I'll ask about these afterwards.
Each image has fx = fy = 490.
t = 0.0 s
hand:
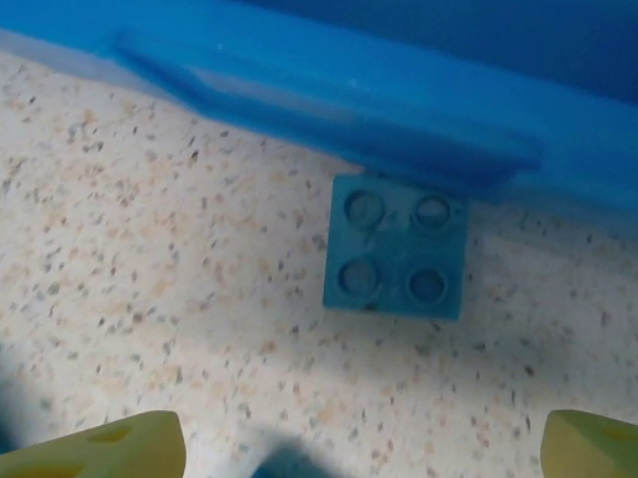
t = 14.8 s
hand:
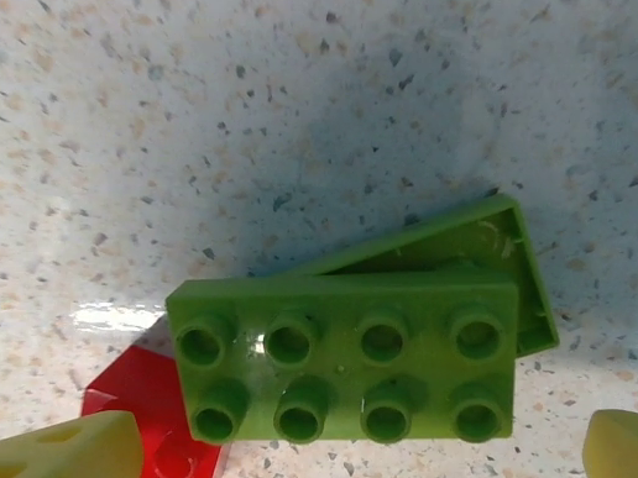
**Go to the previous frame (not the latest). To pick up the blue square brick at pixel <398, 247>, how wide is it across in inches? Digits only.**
1.2

